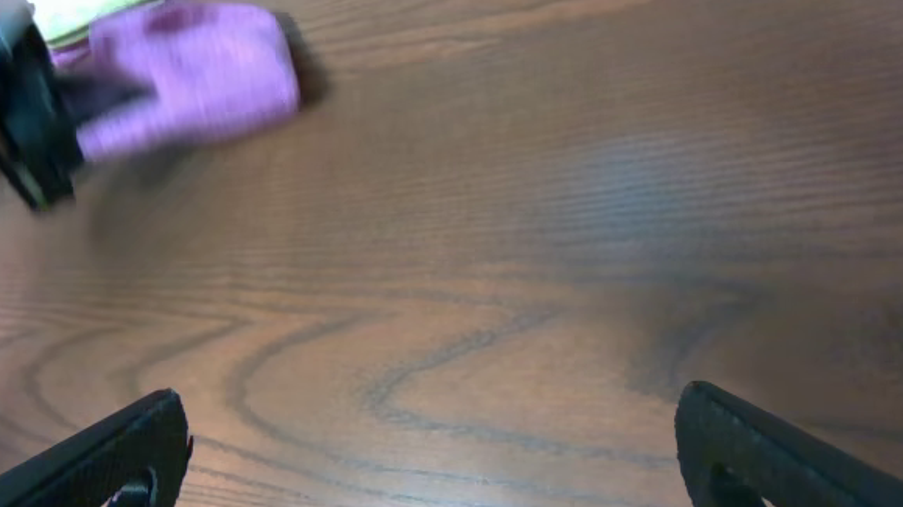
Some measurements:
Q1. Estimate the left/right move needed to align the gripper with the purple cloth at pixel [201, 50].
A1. Left by 15.6cm

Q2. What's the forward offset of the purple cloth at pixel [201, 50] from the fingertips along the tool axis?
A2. Around 30.4cm

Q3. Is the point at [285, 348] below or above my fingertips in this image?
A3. Above

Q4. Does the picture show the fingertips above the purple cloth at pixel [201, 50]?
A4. No

